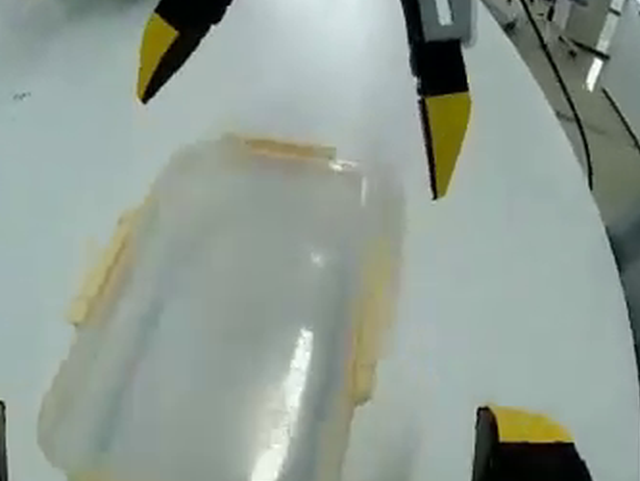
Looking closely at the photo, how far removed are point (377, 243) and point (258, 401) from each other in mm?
127

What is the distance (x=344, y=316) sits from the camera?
23.3 cm

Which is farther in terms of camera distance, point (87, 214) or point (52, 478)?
point (87, 214)

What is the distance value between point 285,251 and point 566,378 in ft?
0.683

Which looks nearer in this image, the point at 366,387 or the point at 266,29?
the point at 366,387

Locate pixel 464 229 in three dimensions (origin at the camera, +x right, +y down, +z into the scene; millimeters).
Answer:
(106, -7, 284)

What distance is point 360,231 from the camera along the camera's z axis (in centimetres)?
27.1

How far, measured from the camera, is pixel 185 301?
226 millimetres

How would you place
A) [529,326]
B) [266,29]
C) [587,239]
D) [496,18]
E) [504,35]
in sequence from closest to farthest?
[529,326] < [587,239] < [266,29] < [504,35] < [496,18]

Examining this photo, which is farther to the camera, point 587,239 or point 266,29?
point 266,29

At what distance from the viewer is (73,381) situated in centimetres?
18.5

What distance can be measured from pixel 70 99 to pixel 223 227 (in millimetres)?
245

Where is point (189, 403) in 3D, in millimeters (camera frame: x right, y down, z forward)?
(-64, 85, 190)

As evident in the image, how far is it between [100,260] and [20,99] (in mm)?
272

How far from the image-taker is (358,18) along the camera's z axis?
49.7 cm

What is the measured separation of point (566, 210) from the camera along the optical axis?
0.312 m

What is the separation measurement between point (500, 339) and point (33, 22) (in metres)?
0.753

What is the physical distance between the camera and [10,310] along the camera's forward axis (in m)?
0.200

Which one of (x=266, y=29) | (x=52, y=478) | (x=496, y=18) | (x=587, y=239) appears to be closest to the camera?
(x=52, y=478)

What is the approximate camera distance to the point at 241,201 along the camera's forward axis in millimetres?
276

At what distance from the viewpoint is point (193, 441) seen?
0.179 metres

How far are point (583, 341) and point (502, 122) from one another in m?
0.235

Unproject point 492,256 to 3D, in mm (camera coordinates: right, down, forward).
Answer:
(125, 13, 272)
